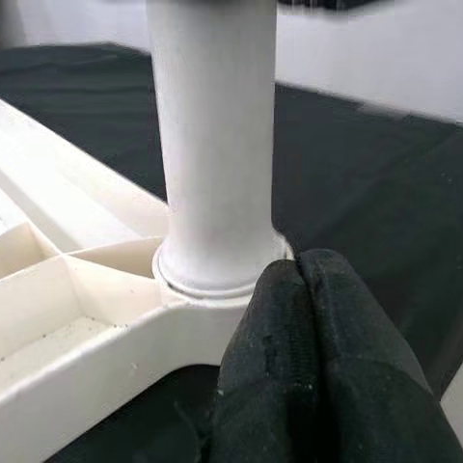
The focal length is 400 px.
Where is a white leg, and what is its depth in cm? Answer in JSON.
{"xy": [211, 45], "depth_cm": 12.2}
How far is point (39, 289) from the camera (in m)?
0.18
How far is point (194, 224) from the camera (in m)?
0.16
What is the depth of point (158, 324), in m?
0.16
